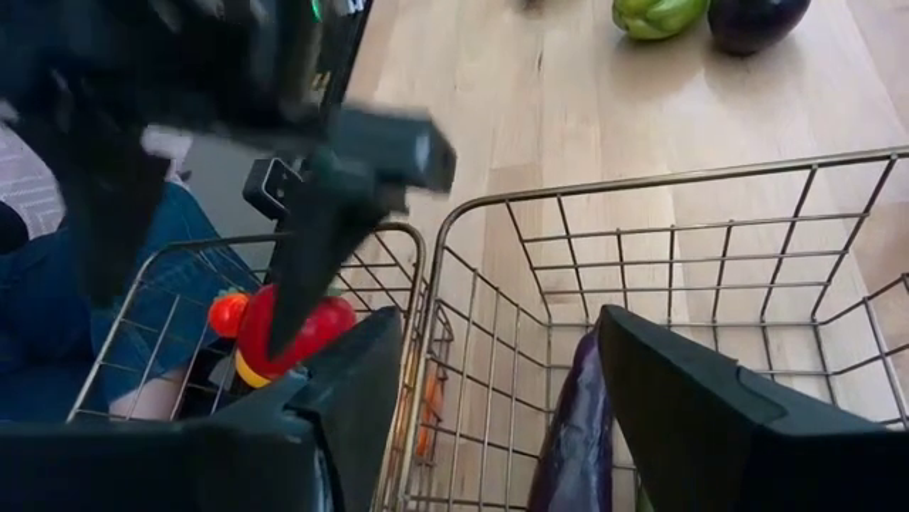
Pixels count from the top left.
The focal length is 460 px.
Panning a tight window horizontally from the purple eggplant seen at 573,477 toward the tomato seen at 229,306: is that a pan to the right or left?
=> Left.
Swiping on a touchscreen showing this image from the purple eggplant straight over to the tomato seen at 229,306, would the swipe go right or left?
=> Left.
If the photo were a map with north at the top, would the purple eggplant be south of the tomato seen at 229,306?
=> Yes.
